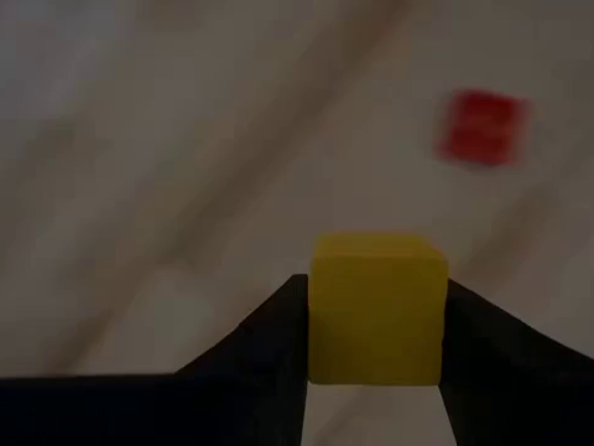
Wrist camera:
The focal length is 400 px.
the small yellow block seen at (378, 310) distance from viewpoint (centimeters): 8.4
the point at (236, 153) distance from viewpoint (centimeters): 22.7
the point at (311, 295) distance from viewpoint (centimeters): 8.7
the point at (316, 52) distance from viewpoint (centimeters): 21.7
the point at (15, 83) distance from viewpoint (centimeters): 24.7
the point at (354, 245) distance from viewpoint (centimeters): 9.5
